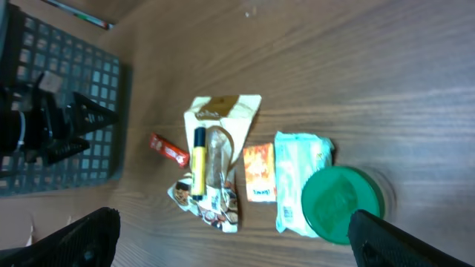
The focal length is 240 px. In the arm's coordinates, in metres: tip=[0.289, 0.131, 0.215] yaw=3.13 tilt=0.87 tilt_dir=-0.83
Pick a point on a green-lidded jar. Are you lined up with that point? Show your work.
Green-lidded jar: pixel (344, 189)
Going straight down, the gripper lands at: (341, 195)
Gap right in the picture ≈ 0.002 m
Gap up in the picture ≈ 0.005 m
Picture right, in the arm's axes = (cos(yaw), sin(yaw)) = (cos(3.13), sin(3.13)) = (-1.000, 0.012)
Picture up, in the arm's axes = (-sin(yaw), cos(yaw)) = (-0.012, -1.000)
Move = gap right × picture right + gap up × picture up = 0.002 × (-1.000, 0.012) + 0.005 × (-0.012, -1.000) = (-0.002, -0.005) m
Goal = tip + move = (0.289, 0.131) + (-0.002, -0.005) = (0.287, 0.126) m
Distance to move = √((-0.002)² + (-0.005)²) = 0.005 m
Lined up (within 0.02 m)? 0.005 < 0.02, so yes
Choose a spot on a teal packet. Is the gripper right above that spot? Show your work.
Teal packet: pixel (304, 149)
Going straight down, the gripper lands at: (341, 195)
Gap right in the picture ≈ -0.055 m
Gap up in the picture ≈ 0.046 m
Picture right, in the arm's axes = (cos(yaw), sin(yaw)) = (cos(3.13), sin(3.13)) = (-1.000, 0.012)
Picture up, in the arm's axes = (-sin(yaw), cos(yaw)) = (-0.012, -1.000)
Move = gap right × picture right + gap up × picture up = -0.055 × (-1.000, 0.012) + 0.046 × (-0.012, -1.000) = (0.054, -0.047) m
Goal = tip + move = (0.289, 0.131) + (0.054, -0.047) = (0.343, 0.084) m
Distance to move = √(0.054² + (-0.047)²) = 0.072 m
Lined up (within 0.02 m)? 0.072 ≥ 0.02, so no
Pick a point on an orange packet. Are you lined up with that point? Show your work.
Orange packet: pixel (260, 170)
Going straight down, the gripper lands at: (341, 195)
Gap right in the picture ≈ -0.122 m
Gap up in the picture ≈ 0.024 m
Picture right, in the arm's axes = (cos(yaw), sin(yaw)) = (cos(3.13), sin(3.13)) = (-1.000, 0.012)
Picture up, in the arm's axes = (-sin(yaw), cos(yaw)) = (-0.012, -1.000)
Move = gap right × picture right + gap up × picture up = -0.122 × (-1.000, 0.012) + 0.024 × (-0.012, -1.000) = (0.122, -0.025) m
Goal = tip + move = (0.289, 0.131) + (0.122, -0.025) = (0.411, 0.106) m
Distance to move = √(0.122² + (-0.025)²) = 0.125 m
Lined up (within 0.02 m)? 0.125 ≥ 0.02, so no
